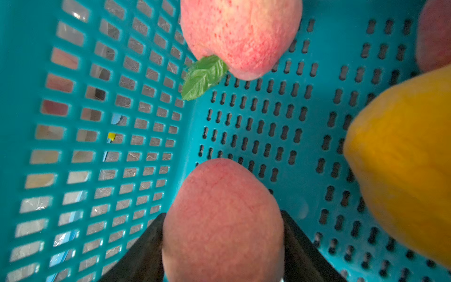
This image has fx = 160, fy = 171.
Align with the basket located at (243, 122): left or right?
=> right
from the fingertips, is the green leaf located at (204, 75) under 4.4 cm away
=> nope
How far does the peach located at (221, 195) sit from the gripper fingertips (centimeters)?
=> 3 cm
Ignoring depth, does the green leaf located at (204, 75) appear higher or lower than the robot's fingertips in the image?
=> higher
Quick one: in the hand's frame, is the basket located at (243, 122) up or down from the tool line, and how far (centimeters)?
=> up 4 cm
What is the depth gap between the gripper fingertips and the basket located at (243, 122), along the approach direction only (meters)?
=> 0.06 m
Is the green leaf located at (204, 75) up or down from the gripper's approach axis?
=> up
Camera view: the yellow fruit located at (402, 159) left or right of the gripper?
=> right
